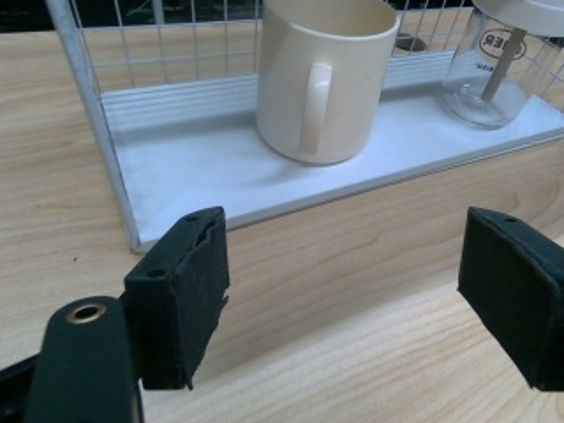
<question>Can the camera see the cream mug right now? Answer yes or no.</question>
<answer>yes</answer>
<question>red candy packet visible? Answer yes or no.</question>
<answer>no</answer>
